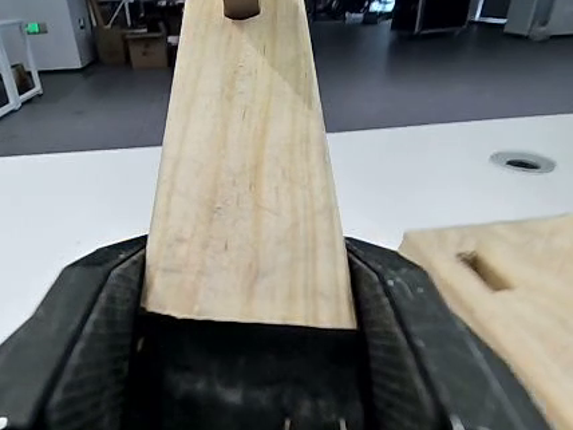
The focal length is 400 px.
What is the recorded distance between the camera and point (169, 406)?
0.068 meters

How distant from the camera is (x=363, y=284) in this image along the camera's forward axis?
3.00 inches

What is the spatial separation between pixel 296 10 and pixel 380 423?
111mm

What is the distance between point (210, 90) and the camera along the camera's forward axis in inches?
4.27

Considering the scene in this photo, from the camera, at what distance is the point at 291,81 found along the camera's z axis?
0.360 feet

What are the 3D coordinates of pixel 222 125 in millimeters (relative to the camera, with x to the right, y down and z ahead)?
(-16, -23, 103)

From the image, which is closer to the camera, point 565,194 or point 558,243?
point 558,243

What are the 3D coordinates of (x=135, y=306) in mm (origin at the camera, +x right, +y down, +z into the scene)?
(-28, 17, 74)

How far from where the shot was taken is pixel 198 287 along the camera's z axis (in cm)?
7.8

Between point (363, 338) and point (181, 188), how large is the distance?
0.051 metres

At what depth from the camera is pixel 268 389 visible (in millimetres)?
69

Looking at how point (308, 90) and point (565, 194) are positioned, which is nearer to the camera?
point (308, 90)

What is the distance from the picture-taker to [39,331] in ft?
0.182

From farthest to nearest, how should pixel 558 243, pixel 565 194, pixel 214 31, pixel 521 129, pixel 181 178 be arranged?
pixel 521 129, pixel 565 194, pixel 558 243, pixel 214 31, pixel 181 178

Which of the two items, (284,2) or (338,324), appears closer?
(338,324)

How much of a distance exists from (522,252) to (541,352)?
0.085 m

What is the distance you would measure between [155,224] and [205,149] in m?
0.024

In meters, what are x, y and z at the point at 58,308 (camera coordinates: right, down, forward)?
(-0.035, 0.014, 0.060)

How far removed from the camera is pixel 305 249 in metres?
0.084

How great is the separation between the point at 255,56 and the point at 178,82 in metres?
0.022

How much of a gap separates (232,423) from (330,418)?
0.016m

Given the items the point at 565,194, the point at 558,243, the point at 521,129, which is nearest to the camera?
the point at 558,243

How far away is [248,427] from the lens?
0.221 ft
